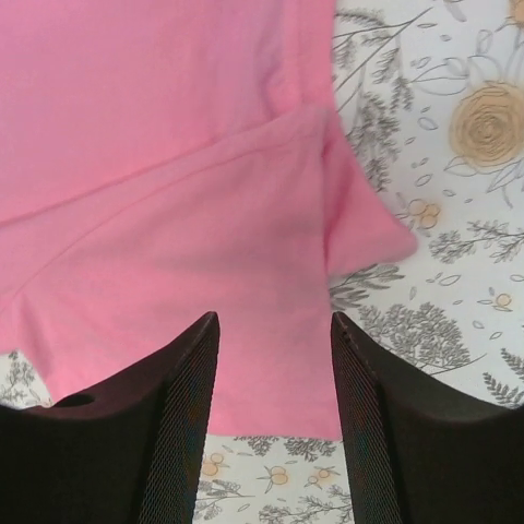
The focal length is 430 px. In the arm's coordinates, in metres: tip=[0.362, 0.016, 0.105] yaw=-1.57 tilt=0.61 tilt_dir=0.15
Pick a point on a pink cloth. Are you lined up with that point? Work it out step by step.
Pink cloth: at (142, 166)
Spot straight below the gripper: (293, 256)
Gap right in the picture ≈ -0.082 m
Gap up in the picture ≈ 0.049 m
Picture right, in the arm's axes = (cos(yaw), sin(yaw)) = (cos(-1.57), sin(-1.57)) = (0.001, -1.000)
Picture up, in the arm's axes = (-sin(yaw), cos(yaw)) = (1.000, 0.001)
Move = gap right × picture right + gap up × picture up = -0.082 × (0.001, -1.000) + 0.049 × (1.000, 0.001) = (0.049, 0.082) m
New position = tip + move = (0.362, 0.016) + (0.049, 0.082) = (0.411, 0.098) m
Distance to move = √(0.049² + 0.082²) = 0.096 m
Lined up (within 0.02 m)? 0.096 ≥ 0.02, so no
